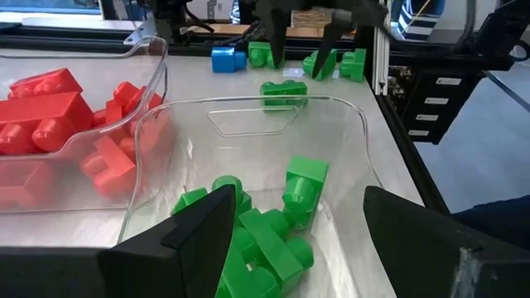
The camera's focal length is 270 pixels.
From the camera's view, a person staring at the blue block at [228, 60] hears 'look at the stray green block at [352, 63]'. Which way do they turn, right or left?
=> right
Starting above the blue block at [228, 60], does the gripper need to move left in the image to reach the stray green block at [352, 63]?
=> no
